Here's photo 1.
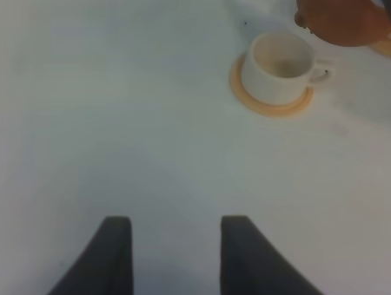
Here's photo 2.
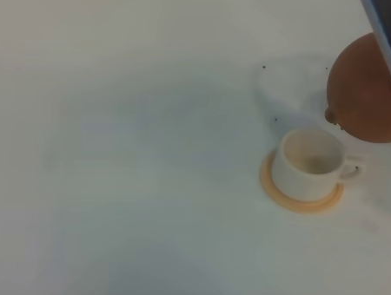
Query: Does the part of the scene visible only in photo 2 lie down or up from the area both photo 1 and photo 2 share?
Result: Up
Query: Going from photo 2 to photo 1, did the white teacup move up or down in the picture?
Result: Up
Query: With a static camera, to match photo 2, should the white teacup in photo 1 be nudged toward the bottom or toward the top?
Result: Toward the bottom
